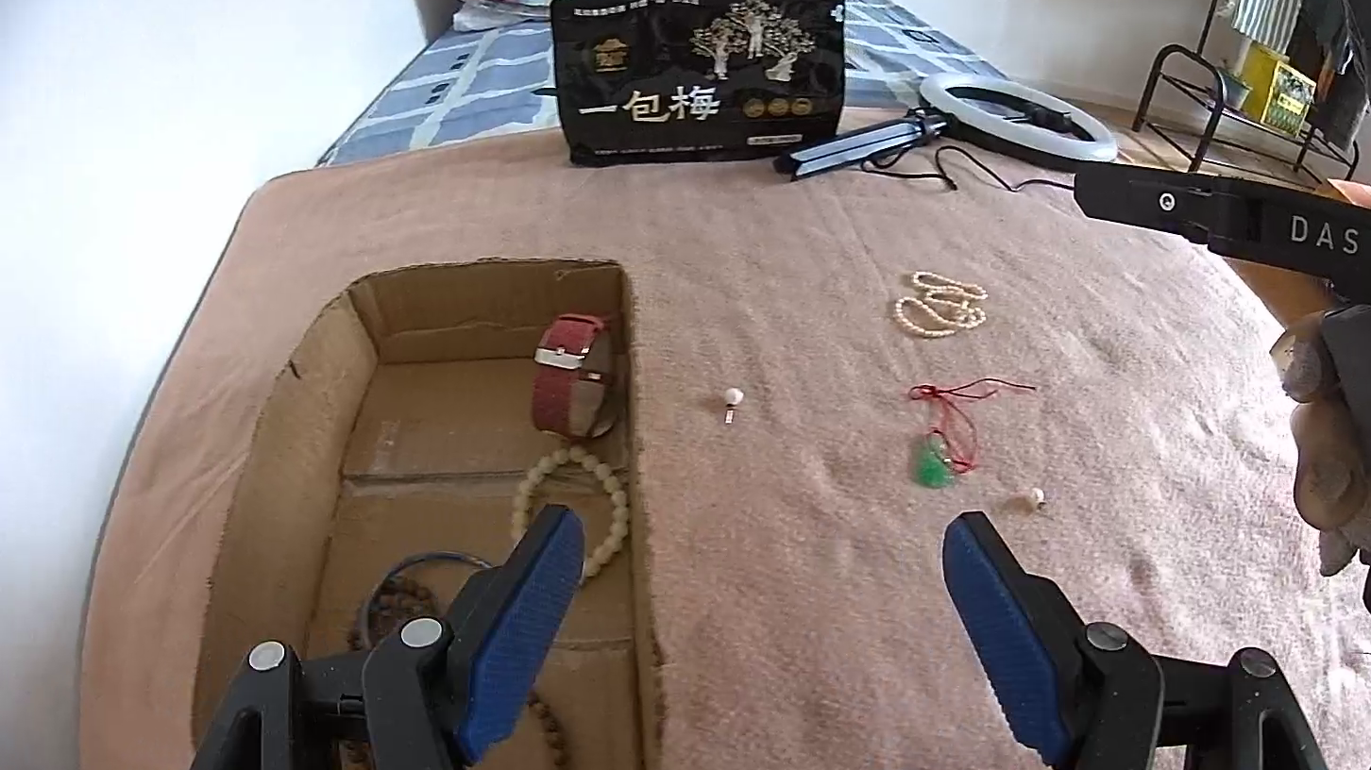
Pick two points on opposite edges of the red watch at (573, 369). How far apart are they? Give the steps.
True size ≈ 5.4 cm
Endpoints: (573, 313), (573, 439)
Apparent size = 439 − 313 = 126 px
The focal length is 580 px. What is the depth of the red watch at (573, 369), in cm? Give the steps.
Distance = focal length × true size / apparent size = 580 × 5.4 / 126 = 24.9 cm
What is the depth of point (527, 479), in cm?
24.5
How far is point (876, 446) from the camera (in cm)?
28.5
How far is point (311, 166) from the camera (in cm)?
52.3
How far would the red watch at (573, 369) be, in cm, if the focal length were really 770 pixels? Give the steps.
Distance = focal length × true size / apparent size = 770 × 5.4 / 126 = 33.0 cm
